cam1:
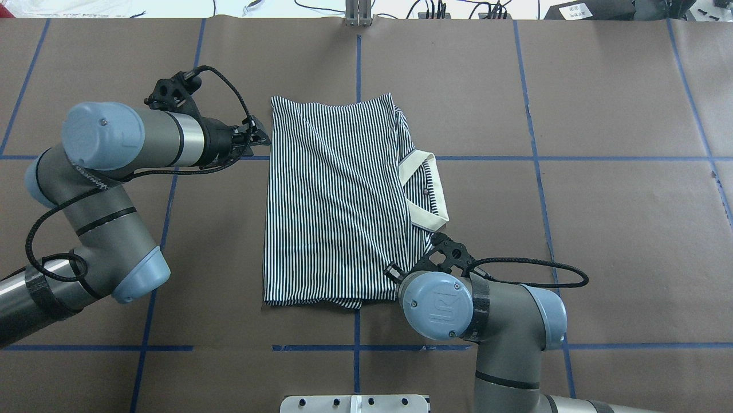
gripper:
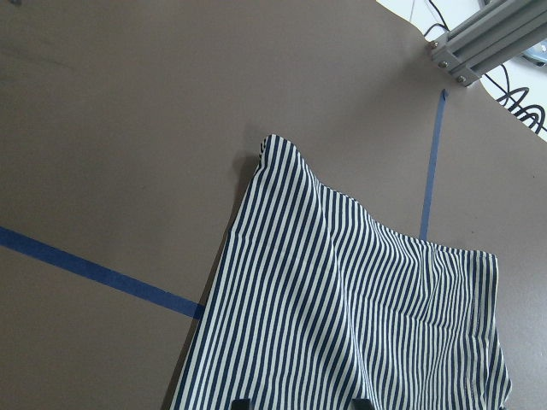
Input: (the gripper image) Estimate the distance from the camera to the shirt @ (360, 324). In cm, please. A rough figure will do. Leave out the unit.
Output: 33
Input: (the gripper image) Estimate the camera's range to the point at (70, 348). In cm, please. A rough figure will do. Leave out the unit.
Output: 23
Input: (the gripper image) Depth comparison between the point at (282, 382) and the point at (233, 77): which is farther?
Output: point at (233, 77)
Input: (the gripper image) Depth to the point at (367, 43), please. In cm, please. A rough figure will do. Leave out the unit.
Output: 44
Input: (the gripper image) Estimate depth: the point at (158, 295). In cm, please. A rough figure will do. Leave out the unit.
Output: 27
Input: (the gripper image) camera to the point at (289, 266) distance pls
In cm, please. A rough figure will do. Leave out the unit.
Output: 31
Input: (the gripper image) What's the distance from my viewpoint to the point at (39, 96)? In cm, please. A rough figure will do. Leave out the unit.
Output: 26
